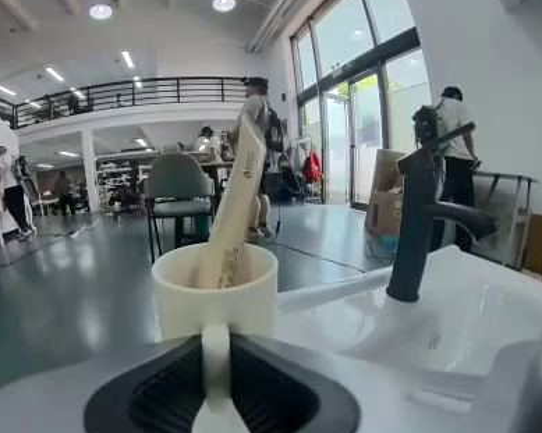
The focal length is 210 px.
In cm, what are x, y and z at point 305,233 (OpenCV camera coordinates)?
(39.6, 18.6, 241.5)

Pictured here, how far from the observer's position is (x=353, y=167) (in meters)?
4.00

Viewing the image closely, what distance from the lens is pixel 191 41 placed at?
16.233 ft

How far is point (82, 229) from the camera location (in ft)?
8.31

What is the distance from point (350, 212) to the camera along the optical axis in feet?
12.51

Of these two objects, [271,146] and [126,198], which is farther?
[126,198]

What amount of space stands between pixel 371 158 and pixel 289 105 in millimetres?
2780

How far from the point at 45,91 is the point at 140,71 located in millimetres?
3704

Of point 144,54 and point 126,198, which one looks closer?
point 126,198

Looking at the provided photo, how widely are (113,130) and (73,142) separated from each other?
1.36 m

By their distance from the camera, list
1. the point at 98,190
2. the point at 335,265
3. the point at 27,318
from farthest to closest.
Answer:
the point at 98,190, the point at 335,265, the point at 27,318

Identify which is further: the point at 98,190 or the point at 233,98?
the point at 233,98

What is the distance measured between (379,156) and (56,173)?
29.191ft

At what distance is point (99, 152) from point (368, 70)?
7771mm

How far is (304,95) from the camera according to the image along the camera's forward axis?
5.05 metres

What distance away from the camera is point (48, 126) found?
337.1 cm

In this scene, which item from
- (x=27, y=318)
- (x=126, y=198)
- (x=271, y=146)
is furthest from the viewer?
(x=126, y=198)

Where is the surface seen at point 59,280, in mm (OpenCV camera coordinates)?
(-1491, 448, 971)

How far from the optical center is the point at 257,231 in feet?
7.42

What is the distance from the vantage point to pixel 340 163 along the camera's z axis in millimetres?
4528

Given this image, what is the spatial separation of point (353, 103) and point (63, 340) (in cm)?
485.2

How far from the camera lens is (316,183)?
16.290 ft

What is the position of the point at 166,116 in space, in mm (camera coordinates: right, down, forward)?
(-2629, -2752, 4856)
